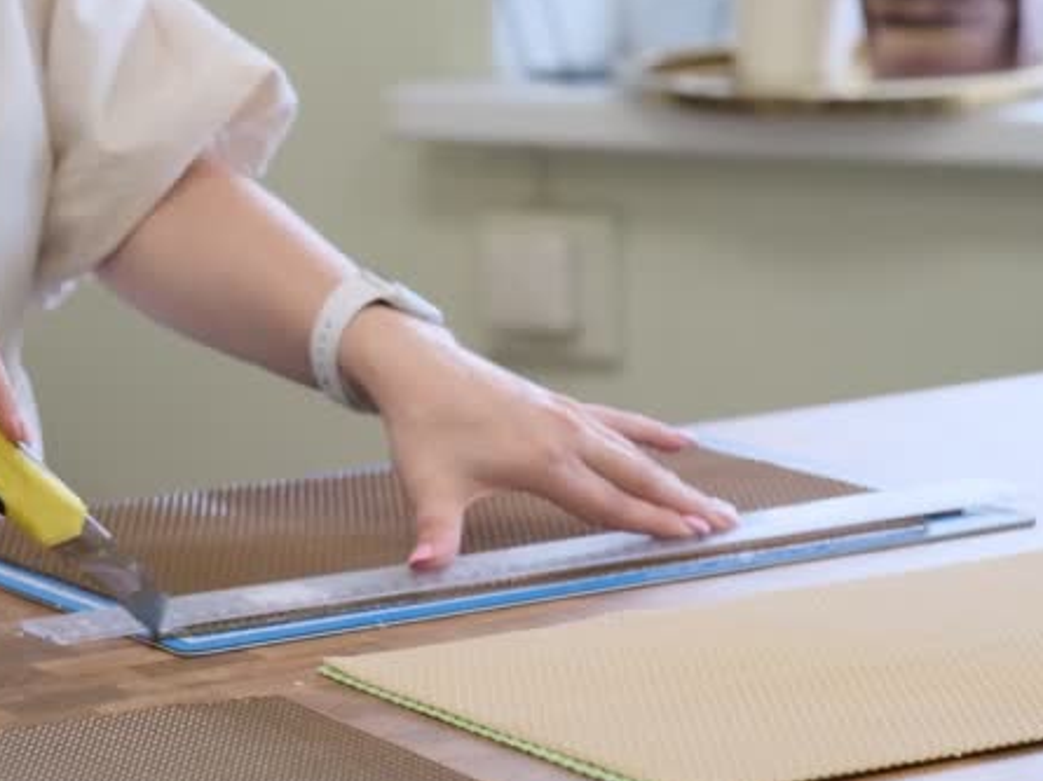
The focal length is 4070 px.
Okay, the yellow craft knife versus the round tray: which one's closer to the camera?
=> the yellow craft knife
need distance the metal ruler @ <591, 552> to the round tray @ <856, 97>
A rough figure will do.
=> 0.9 m
